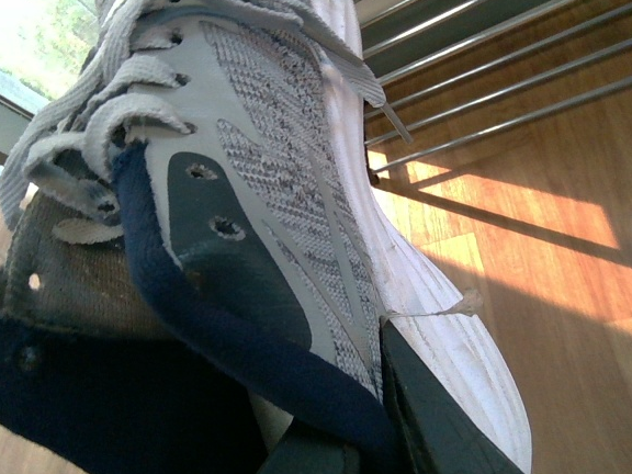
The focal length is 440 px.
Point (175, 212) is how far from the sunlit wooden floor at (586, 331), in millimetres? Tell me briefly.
Straight-line distance, the sunlit wooden floor at (586, 331) to point (175, 212): 557 millimetres.
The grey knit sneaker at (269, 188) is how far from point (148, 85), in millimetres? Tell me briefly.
Straight-line distance, point (148, 85) to the grey knit sneaker at (269, 188): 32 millimetres.
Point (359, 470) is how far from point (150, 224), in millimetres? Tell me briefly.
Straight-line distance, point (150, 224) to point (359, 470): 47 millimetres.
